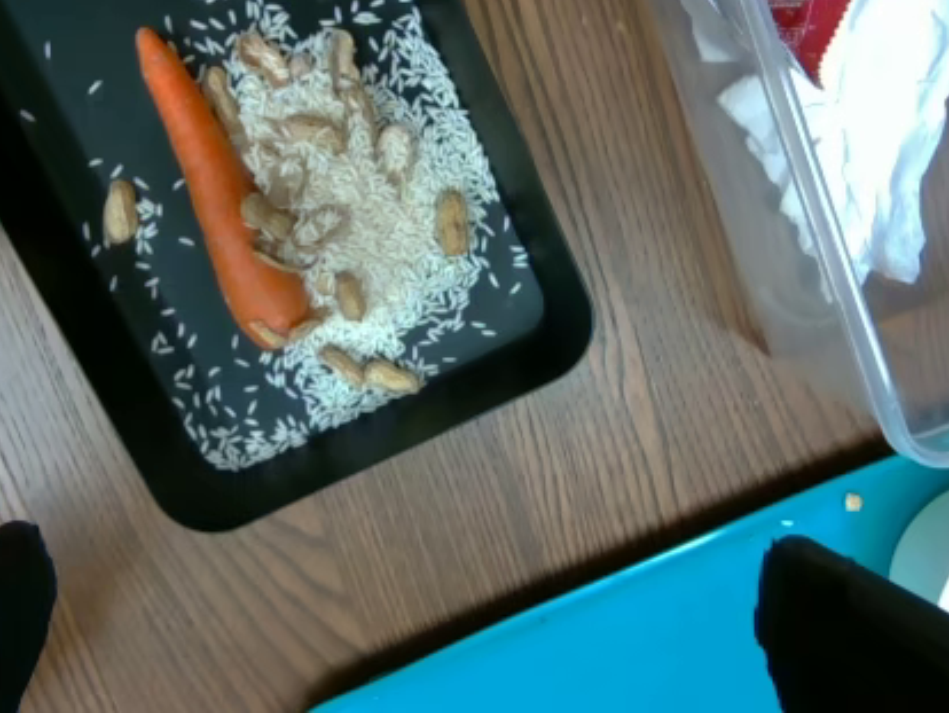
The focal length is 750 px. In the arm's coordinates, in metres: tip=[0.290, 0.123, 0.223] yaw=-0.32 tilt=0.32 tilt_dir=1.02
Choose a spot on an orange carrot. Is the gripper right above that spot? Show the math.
Orange carrot: at (264, 292)
Spot straight below the gripper: (366, 306)
Gap right in the image: about -0.041 m
Gap up in the image: about 0.007 m
Image right, in the arm's axes = (cos(yaw), sin(yaw)) = (cos(-0.32), sin(-0.32)) = (0.949, -0.315)
Image up, in the arm's axes = (-sin(yaw), cos(yaw)) = (0.315, 0.949)
Move = gap right * image right + gap up * image up = -0.041 * (0.949, -0.315) + 0.007 * (0.315, 0.949) = (-0.037, 0.020) m
Goal = tip + move = (0.290, 0.123) + (-0.037, 0.020) = (0.253, 0.143) m
Distance to move = sqrt((-0.037)^2 + 0.020^2) = 0.042 m
Lined up (within 0.02 m)? 0.042 >= 0.02, so no
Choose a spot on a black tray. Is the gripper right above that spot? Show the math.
Black tray: at (230, 494)
Spot straight below the gripper: (366, 306)
Gap right in the image: about -0.060 m
Gap up in the image: about -0.085 m
Image right, in the arm's axes = (cos(yaw), sin(yaw)) = (cos(-0.32), sin(-0.32)) = (0.949, -0.315)
Image up, in the arm's axes = (-sin(yaw), cos(yaw)) = (0.315, 0.949)
Move = gap right * image right + gap up * image up = -0.060 * (0.949, -0.315) + (-0.085) * (0.315, 0.949) = (-0.084, -0.062) m
Goal = tip + move = (0.290, 0.123) + (-0.084, -0.062) = (0.206, 0.061) m
Distance to move = sqrt((-0.084)^2 + (-0.062)^2) = 0.104 m
Lined up (within 0.02 m)? 0.104 >= 0.02, so no
